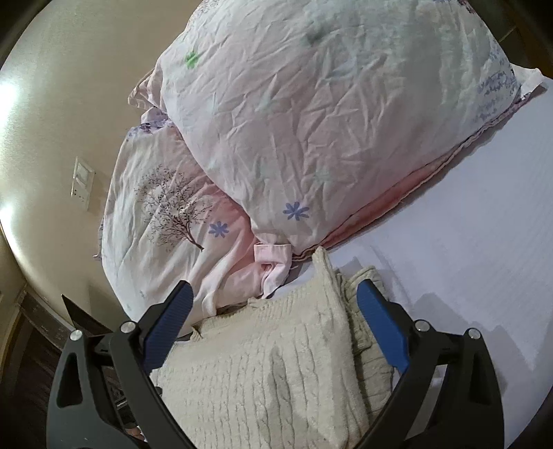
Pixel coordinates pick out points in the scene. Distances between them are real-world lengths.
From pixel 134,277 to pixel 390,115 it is 45.3 cm.
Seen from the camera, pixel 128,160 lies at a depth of 26.8 cm.
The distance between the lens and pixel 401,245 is 16.7 cm.
